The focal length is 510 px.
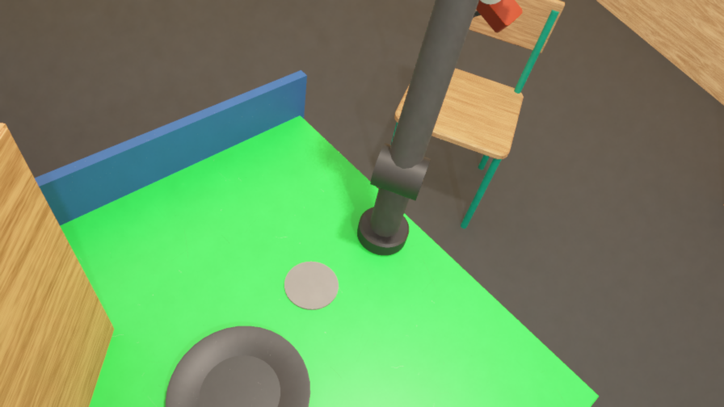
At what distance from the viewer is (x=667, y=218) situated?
2408 mm

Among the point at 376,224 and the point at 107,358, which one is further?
the point at 376,224

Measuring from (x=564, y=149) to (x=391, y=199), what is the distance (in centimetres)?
204.9

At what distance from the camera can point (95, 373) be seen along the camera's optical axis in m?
0.71

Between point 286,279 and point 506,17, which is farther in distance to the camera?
point 506,17

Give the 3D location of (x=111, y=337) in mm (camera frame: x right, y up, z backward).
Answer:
(-372, -198, -763)

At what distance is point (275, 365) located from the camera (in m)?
0.77

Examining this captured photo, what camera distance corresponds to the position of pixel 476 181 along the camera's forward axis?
2.38m

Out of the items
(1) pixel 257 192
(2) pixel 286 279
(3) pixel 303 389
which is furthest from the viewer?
(1) pixel 257 192

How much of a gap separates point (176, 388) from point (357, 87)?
7.072ft

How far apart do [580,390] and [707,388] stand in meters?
1.46

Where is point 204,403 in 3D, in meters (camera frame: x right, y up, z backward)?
(-0.221, -0.281, -0.722)

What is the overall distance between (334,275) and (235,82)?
6.326 ft

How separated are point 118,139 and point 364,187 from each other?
1.63 metres

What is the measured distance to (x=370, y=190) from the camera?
40.05 inches

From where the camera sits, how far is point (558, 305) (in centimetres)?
202.1

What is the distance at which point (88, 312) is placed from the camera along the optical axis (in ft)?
2.20

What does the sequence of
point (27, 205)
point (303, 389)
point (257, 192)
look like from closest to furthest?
point (27, 205), point (303, 389), point (257, 192)

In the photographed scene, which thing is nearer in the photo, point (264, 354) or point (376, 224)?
point (264, 354)

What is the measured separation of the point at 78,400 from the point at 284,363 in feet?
0.89

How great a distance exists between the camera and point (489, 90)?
2.06 meters

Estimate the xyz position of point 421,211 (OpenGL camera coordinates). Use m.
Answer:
(0.256, -0.037, -2.218)

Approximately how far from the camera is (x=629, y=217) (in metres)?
2.38
